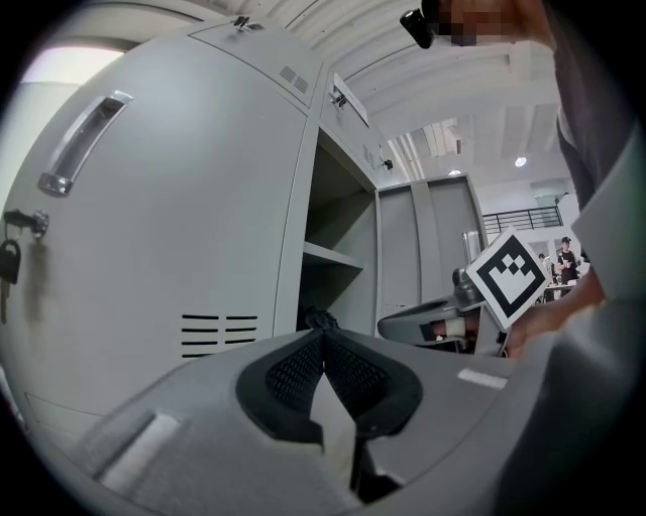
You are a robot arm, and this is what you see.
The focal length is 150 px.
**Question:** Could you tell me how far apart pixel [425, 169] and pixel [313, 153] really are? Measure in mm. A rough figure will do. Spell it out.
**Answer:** Five thousand six hundred thirty-nine millimetres.

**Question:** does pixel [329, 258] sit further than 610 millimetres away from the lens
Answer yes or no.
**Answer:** No.

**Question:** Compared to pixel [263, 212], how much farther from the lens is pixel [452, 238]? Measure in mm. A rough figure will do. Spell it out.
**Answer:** One hundred thirty-four millimetres.

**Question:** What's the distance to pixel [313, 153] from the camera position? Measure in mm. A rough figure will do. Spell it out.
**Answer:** Two hundred sixteen millimetres.

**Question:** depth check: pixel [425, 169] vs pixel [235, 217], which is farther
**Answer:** Pixel [425, 169].

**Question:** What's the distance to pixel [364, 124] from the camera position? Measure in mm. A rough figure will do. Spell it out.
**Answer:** Four hundred thirty-nine millimetres.

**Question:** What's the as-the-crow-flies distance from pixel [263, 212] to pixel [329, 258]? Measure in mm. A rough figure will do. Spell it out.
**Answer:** One hundred ninety-three millimetres.

